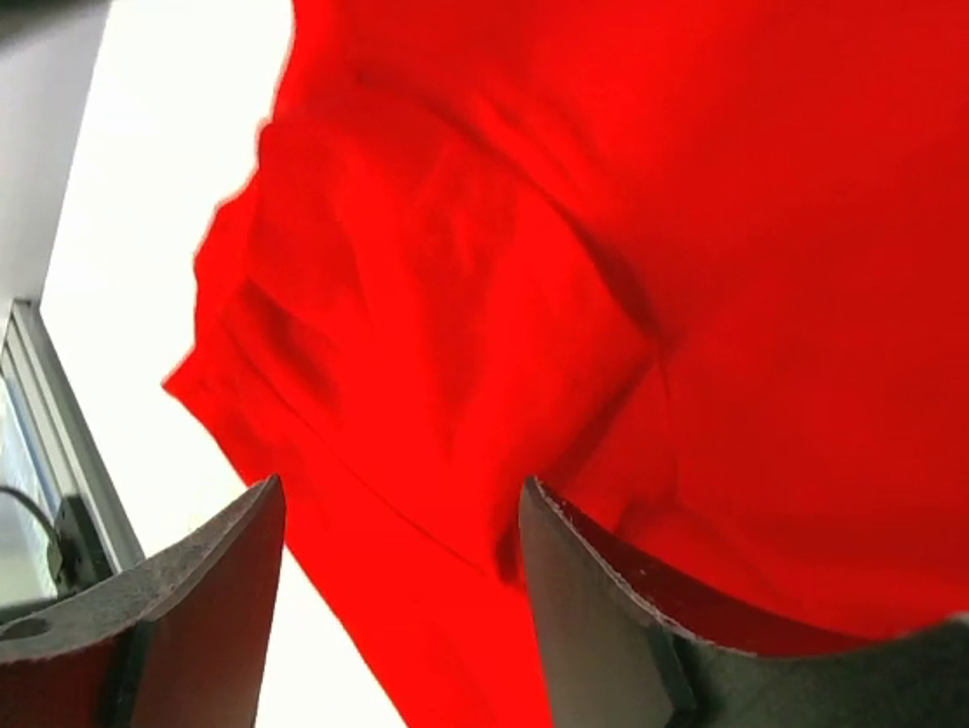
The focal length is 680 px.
To bring the tool in line with the red cloth seen at (623, 244), nudge it right.
The along-axis distance from the fingertips to the red cloth seen at (623, 244) works out to 2.4 inches.
